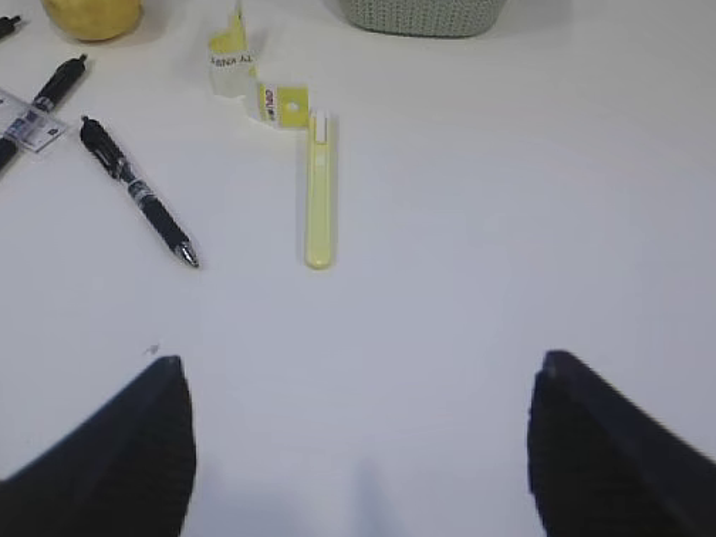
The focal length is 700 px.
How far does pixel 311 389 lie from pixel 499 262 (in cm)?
13.5

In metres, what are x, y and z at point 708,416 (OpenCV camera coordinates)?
(0.177, 0.075, 0.359)

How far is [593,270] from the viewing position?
409 millimetres

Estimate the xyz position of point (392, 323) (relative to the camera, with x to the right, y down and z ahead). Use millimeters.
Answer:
(19, 30, 384)

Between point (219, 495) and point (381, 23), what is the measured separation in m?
0.359

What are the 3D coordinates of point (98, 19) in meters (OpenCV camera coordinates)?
(-0.185, -0.178, 0.493)

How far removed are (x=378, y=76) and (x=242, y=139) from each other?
116 mm

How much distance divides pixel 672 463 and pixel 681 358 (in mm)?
325

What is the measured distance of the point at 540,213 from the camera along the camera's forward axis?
1.421 feet

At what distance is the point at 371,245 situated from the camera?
41.5 centimetres

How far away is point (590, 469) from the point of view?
9.5 centimetres

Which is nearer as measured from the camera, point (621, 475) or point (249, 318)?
point (621, 475)

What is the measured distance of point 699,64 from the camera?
521mm

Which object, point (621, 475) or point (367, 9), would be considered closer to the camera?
point (621, 475)

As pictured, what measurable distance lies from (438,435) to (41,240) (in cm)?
25.1

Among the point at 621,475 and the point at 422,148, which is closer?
the point at 621,475

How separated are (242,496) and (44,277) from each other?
170 millimetres

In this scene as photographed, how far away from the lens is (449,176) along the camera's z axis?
44.9cm

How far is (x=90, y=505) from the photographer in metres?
0.080

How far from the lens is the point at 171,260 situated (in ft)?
1.325

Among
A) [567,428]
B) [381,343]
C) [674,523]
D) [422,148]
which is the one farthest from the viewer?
[422,148]

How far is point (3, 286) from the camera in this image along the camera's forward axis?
0.391m

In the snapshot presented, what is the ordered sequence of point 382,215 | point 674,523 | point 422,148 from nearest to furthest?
point 674,523
point 382,215
point 422,148
